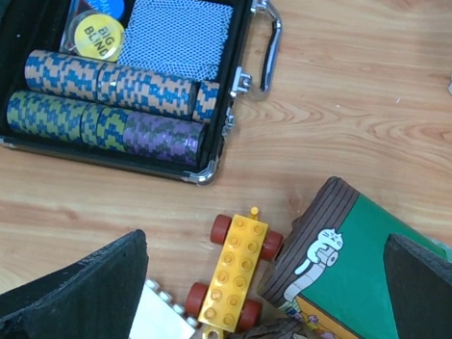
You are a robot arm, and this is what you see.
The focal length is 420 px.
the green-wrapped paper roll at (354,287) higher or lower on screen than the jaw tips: lower
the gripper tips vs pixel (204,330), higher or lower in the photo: higher
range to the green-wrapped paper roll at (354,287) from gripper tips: 15.7cm
